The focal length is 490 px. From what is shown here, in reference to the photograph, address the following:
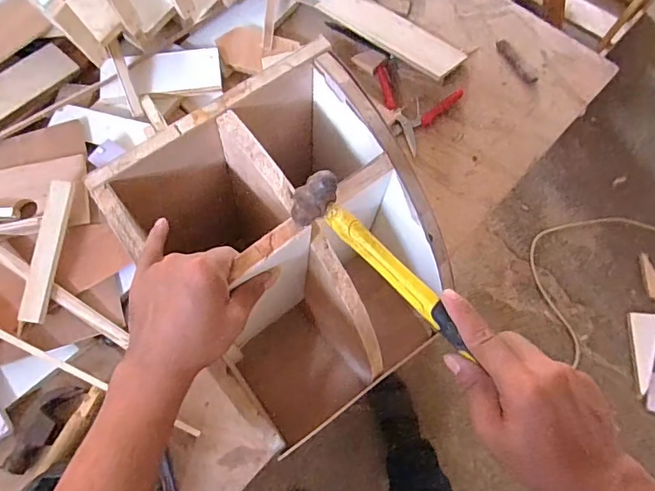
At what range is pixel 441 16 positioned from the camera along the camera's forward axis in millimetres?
966

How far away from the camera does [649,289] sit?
1.567m

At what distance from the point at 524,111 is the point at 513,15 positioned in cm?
23.4

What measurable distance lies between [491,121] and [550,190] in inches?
35.94

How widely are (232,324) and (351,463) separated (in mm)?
1072

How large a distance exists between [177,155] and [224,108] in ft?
0.249

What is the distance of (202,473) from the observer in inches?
25.06

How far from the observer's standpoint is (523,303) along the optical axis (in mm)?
1554

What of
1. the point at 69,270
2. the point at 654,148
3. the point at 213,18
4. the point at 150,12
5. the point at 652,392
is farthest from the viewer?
the point at 654,148

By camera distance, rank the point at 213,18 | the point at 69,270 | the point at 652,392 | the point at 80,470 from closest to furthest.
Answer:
the point at 80,470
the point at 69,270
the point at 213,18
the point at 652,392

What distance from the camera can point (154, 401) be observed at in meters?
0.340

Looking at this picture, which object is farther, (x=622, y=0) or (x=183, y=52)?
(x=622, y=0)

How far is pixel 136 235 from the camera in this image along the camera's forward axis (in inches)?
17.18

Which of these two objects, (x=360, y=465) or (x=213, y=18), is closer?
(x=213, y=18)

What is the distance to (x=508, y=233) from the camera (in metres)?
1.575

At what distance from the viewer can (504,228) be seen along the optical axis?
1575 millimetres

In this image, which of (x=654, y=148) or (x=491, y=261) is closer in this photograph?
(x=491, y=261)

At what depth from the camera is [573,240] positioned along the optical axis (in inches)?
63.20

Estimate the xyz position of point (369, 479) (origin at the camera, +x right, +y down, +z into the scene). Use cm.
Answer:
(10.9, 62.1, 130.6)

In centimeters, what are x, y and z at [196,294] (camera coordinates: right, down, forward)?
(-10.0, 3.7, 36.8)

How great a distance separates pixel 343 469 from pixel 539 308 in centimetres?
76.9

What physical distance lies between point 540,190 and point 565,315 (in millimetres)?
406

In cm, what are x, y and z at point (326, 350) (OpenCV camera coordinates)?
(-0.2, 14.8, 68.7)
